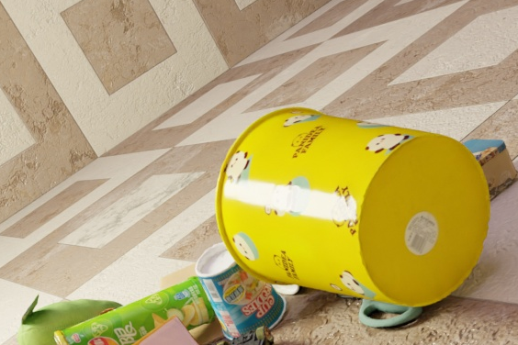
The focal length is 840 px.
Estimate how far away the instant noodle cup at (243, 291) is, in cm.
112.0
